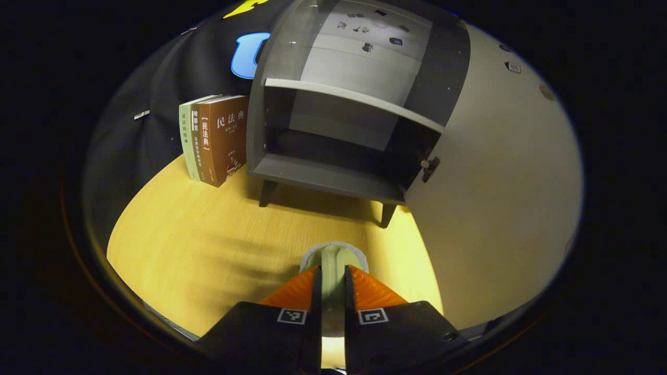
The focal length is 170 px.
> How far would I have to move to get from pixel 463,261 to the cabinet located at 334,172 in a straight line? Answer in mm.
321 millimeters
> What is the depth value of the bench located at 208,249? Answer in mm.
249 millimeters
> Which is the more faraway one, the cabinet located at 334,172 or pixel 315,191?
Pixel 315,191
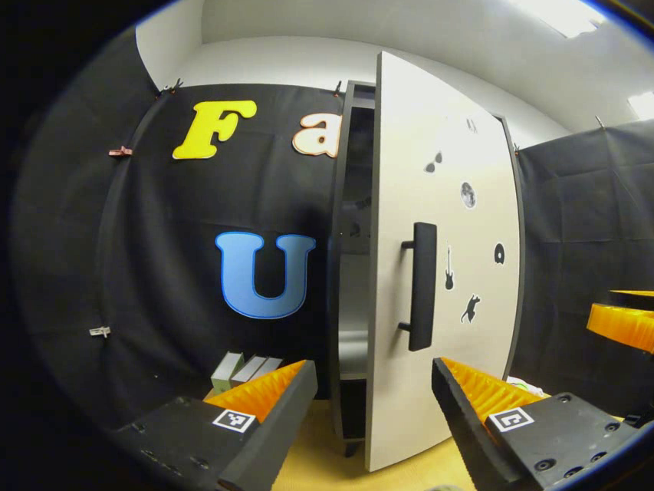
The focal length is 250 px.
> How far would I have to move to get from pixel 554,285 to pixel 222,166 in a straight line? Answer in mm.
1545 millimeters
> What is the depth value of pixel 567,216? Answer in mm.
759 millimeters
